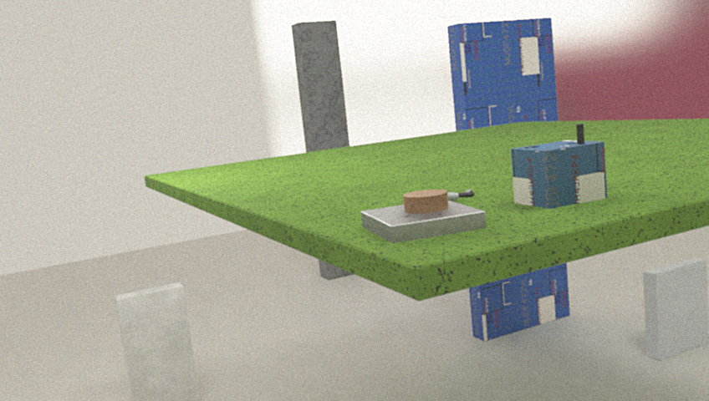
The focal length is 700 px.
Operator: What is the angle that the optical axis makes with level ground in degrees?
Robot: 9 degrees.
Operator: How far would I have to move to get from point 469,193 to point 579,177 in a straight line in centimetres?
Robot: 16.6 cm.
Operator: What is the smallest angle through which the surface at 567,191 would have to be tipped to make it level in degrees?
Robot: 90 degrees.
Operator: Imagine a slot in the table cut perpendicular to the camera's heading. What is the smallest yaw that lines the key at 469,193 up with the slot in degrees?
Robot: 71 degrees.
